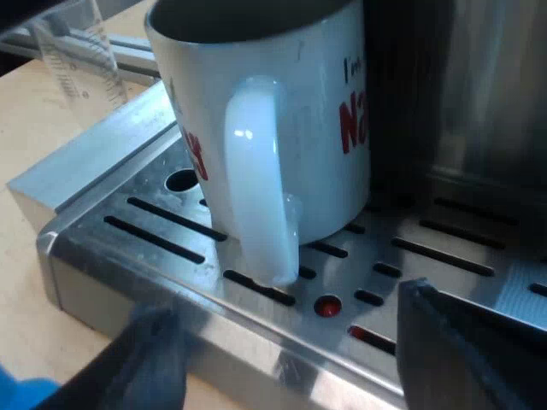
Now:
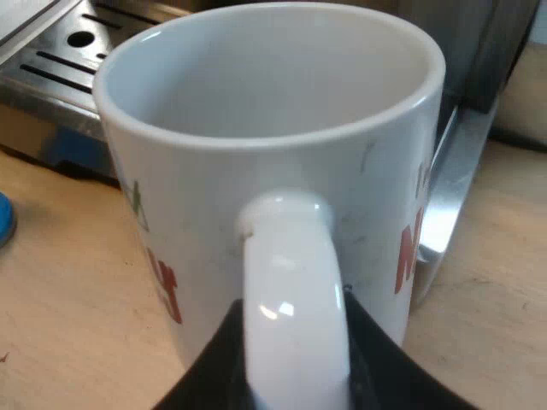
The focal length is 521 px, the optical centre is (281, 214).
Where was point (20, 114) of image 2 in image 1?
[96, 281]
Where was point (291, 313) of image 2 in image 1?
moved
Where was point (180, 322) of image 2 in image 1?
moved
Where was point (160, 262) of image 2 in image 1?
moved
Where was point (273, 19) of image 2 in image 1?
out of view
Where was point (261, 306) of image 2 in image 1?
moved
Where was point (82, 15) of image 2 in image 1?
hidden
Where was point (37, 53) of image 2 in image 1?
[131, 196]
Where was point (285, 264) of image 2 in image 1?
moved
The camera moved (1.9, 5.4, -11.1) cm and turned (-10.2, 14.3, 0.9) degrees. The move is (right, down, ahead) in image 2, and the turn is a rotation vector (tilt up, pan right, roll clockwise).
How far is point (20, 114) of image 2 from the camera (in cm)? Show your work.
Match in image 1: (96, 281)
Lens distortion: small
Without the rotation = (96, 281) rotated by (10.2, -14.3, -0.9) degrees = (-66, 194)
Parallax in x = -66 - 20 = -86 px
Pixels from centre = -66 - 281 = -347 px
Depth = (focal length × move right - pixels from centre × move ahead) / parallax = (521 × 1.9 - (-347) × (-11.1)) / (-86) = (989.9 - 3851.7) / (-86) = -2861.8 / (-86) = 33.3 cm
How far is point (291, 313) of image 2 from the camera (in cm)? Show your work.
Match in image 1: it moved, so can't triangulate
Depth ≈ 8.1 cm
